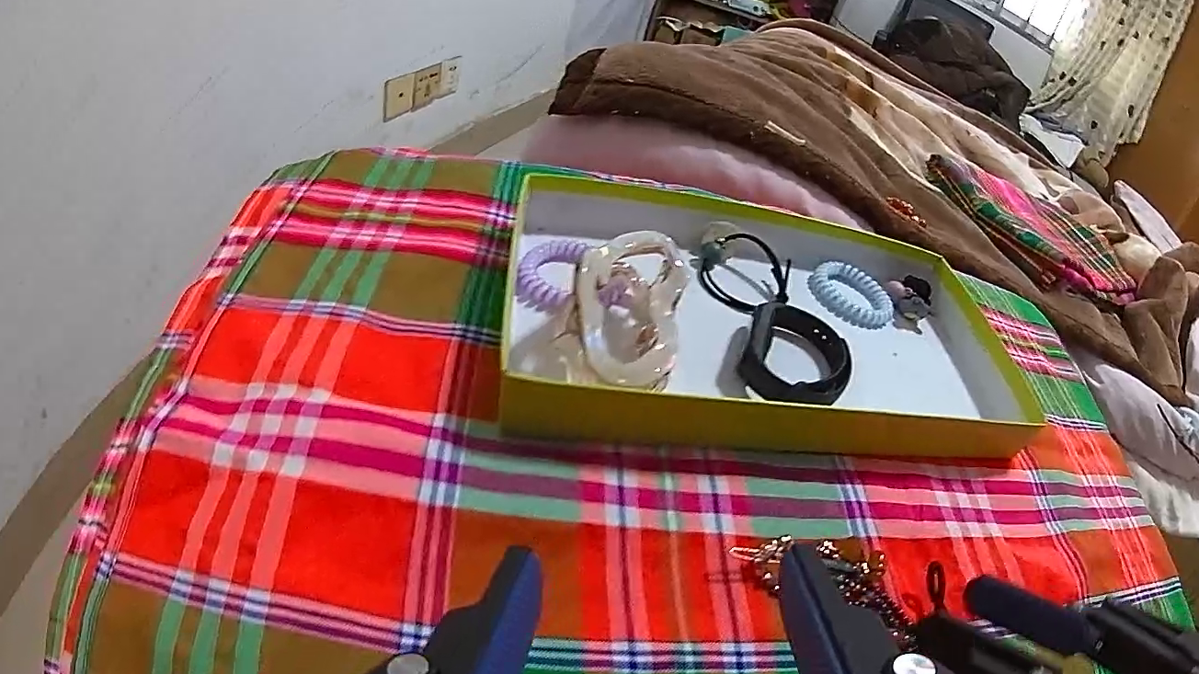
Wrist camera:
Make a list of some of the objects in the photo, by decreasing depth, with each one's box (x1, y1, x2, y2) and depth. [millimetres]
brown blanket: [551, 20, 1188, 405], 603 mm
light blue hair tie: [807, 261, 894, 329], 335 mm
yellow-green shallow box: [500, 172, 1045, 458], 302 mm
black fitness band: [698, 233, 851, 406], 278 mm
purple coil hair tie: [516, 238, 629, 312], 255 mm

